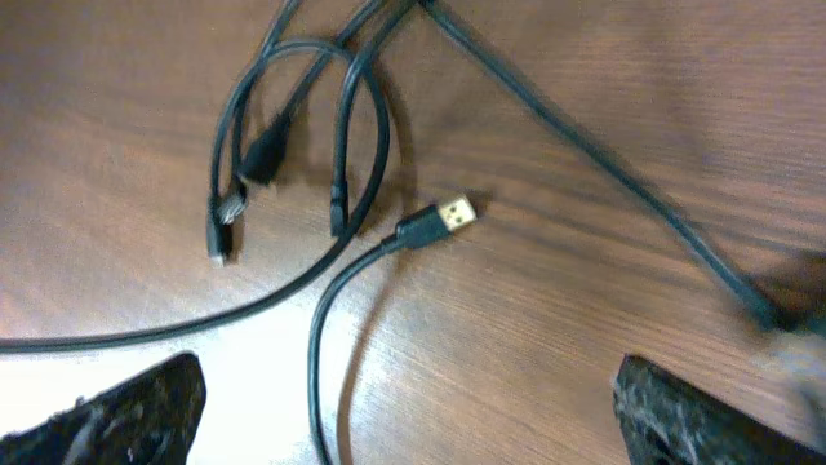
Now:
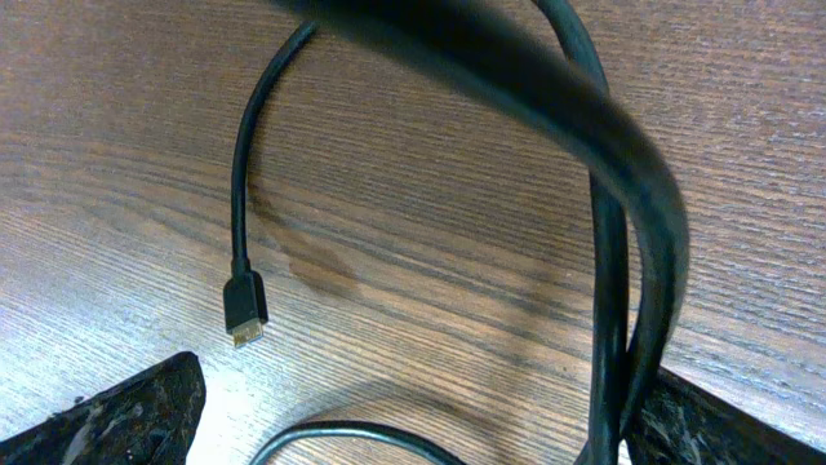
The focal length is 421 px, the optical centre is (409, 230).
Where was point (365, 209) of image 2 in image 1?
[714, 182]
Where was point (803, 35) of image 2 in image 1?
out of view
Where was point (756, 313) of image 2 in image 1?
out of view
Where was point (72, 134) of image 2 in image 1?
[330, 120]
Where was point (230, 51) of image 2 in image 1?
[521, 22]
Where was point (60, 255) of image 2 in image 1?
[308, 236]
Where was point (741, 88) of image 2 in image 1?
out of view
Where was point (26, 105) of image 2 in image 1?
[285, 97]
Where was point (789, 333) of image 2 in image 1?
out of view
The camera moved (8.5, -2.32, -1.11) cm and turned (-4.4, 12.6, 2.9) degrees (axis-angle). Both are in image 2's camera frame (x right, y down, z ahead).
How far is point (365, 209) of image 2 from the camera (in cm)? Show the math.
Same point in image 1: (714, 182)
Lens distortion: small
Corrected for the turn = (714, 182) rotated by (4.4, -12.6, -2.9) degrees = (590, 145)
Disparity in x = 590 - 365 = 225 px
Pixels from centre = 590 - 409 = 181 px
Depth = (focal length × move right - pixels from centre × move ahead) / disparity = (421 × 8.5 - 181 × (-1.11)) / 225 = (3578.5 - (-200.91)) / 225 = 3779.41 / 225 = 16.8 cm
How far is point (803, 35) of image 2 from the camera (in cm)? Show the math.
Same point in image 1: out of view, so can't triangulate
Depth ≈ 12.1 cm
